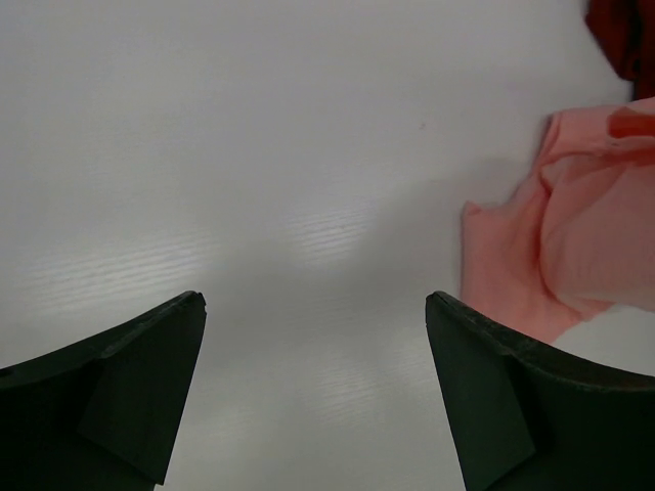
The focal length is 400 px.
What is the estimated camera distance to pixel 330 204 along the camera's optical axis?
33.8cm

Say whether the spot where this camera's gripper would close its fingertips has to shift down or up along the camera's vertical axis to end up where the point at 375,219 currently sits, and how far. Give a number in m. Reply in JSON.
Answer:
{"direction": "up", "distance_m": 0.044}

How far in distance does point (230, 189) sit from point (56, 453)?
0.869ft

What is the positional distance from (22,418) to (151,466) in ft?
0.18

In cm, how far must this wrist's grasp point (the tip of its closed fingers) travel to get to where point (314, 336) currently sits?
18.9

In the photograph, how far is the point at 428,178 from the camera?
0.36 metres

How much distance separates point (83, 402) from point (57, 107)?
0.30m

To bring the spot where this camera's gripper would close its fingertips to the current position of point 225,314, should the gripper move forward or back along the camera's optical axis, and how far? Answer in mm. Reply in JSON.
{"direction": "forward", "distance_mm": 165}

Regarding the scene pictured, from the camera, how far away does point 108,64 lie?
0.988 feet

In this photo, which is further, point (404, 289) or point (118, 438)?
point (404, 289)

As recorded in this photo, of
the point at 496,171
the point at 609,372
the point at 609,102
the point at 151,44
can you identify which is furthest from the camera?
the point at 609,102

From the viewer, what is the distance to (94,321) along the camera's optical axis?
11.50 inches

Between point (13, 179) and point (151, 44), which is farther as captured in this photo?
point (151, 44)

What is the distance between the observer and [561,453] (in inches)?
2.56

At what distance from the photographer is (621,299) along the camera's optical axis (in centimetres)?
31.8

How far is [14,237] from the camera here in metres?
0.28

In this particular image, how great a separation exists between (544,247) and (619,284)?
0.216 ft

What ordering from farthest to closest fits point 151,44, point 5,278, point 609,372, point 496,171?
point 496,171
point 151,44
point 5,278
point 609,372

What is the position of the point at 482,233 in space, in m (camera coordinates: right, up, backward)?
(0.140, 0.016, -0.367)

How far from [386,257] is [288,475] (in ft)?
0.64

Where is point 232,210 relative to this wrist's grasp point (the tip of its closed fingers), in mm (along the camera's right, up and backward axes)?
(-72, 49, -169)

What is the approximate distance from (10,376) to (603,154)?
424mm

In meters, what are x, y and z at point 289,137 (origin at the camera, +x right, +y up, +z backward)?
(-0.034, 0.094, -0.332)

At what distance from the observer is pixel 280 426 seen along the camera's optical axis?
322 mm

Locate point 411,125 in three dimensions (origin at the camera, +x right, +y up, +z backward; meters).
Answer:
(0.073, 0.113, -0.358)

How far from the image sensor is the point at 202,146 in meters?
0.32

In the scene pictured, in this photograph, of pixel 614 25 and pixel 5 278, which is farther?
pixel 614 25
